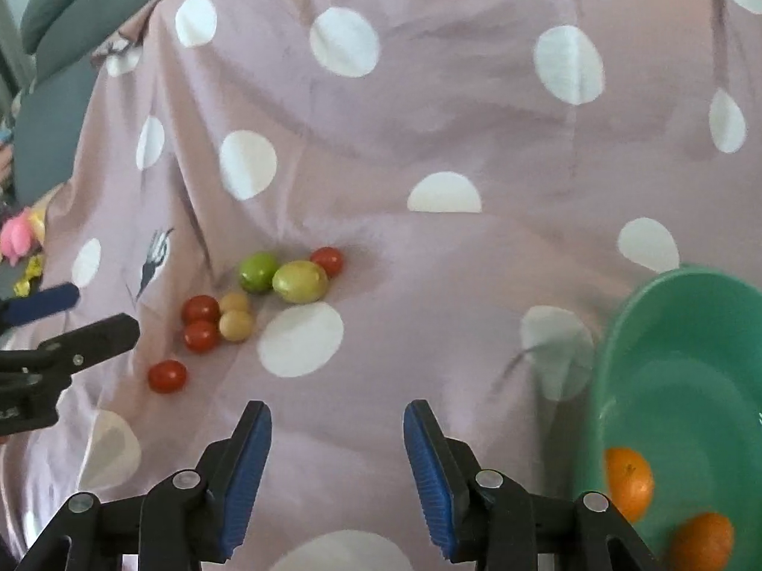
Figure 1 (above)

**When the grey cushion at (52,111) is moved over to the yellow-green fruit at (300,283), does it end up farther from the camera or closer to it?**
closer

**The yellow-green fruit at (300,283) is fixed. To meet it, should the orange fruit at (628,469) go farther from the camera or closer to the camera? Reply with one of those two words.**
farther

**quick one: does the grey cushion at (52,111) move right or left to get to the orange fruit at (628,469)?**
right

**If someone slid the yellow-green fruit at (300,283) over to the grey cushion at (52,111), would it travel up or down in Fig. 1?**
up

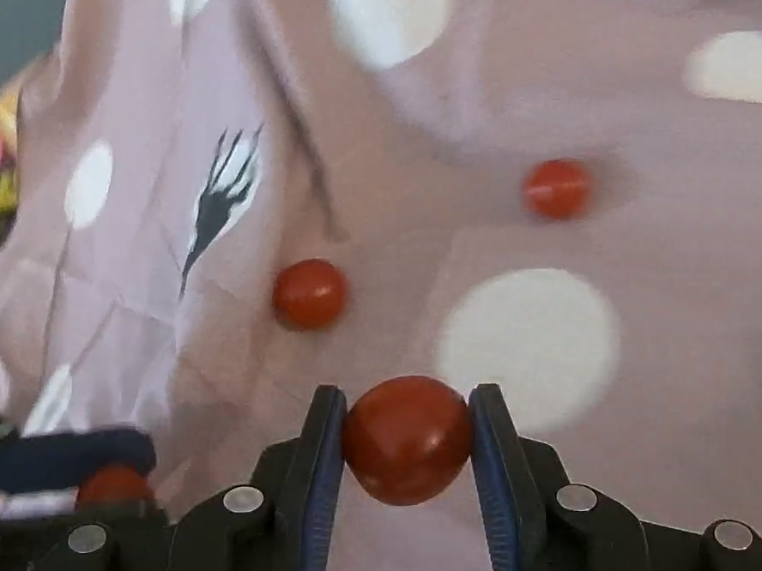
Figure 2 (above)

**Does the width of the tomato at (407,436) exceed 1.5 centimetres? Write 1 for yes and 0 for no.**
1

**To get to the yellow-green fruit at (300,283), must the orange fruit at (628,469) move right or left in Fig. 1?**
left

